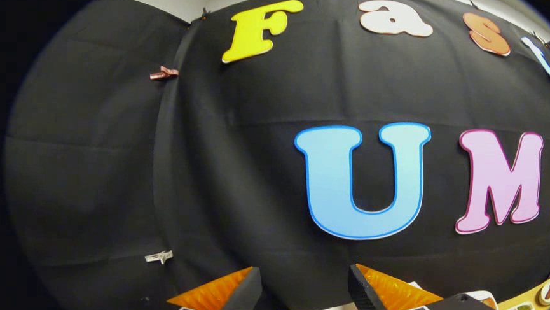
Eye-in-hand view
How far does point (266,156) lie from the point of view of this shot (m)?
The depth is 0.534 m.

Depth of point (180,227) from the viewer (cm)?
Looks like 60.8 cm.

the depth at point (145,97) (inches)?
It's 24.2 in away.

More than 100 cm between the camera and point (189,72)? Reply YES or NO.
NO

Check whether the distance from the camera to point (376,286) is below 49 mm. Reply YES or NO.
NO

